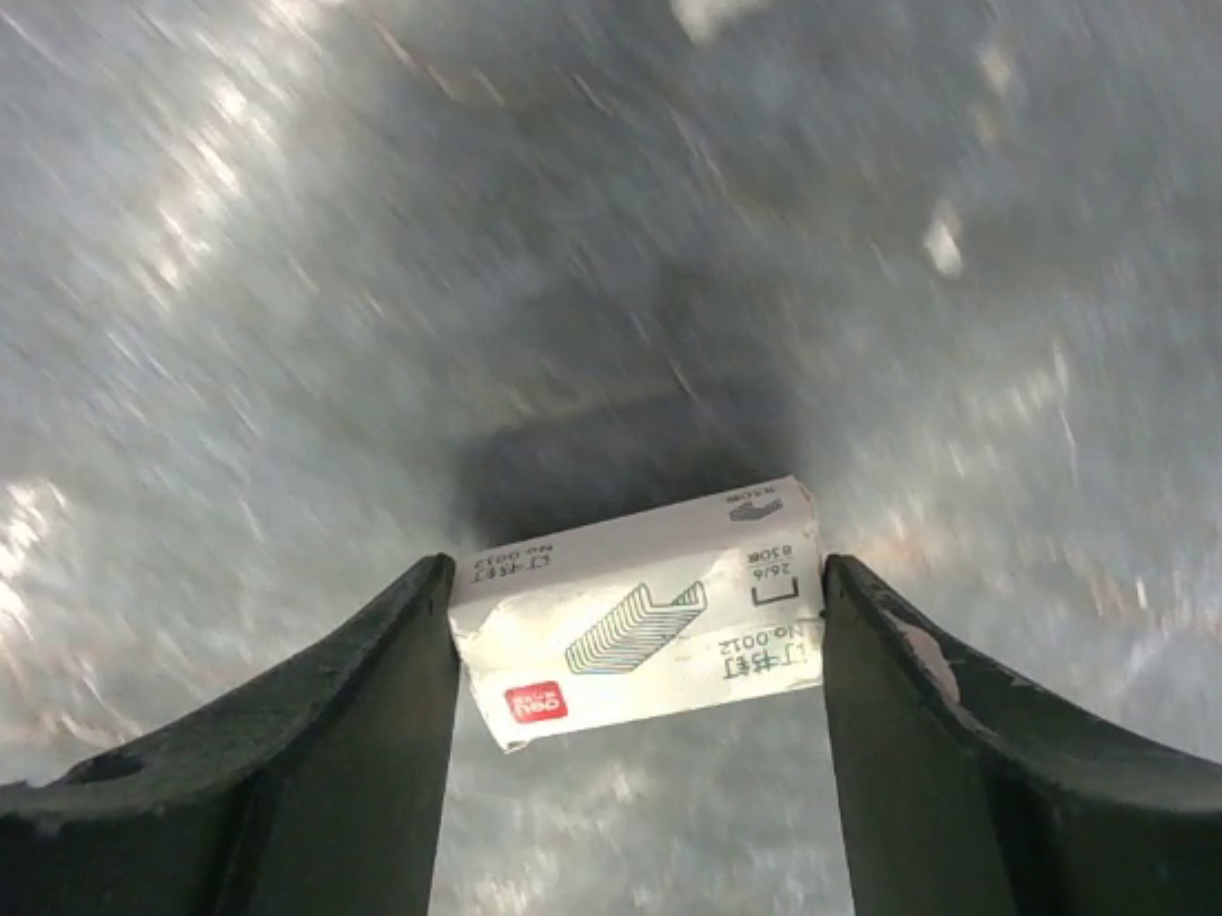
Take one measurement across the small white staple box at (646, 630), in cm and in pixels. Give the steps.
Real size ≈ 3.0 cm
Opposite edges: (623, 520), (664, 713)
Size in the image = √((664 − 623)² + (713 − 520)²) = 197 px
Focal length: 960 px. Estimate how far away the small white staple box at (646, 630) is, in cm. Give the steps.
Depth = focal length × real size / size in the image = 960 × 3.0 / 197 = 14.6 cm
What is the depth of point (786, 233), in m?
0.134
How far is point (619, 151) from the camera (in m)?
0.126
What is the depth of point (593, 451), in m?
0.151
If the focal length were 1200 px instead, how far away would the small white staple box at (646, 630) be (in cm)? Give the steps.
Depth = focal length × real size / size in the image = 1200 × 3.0 / 197 = 18.3 cm
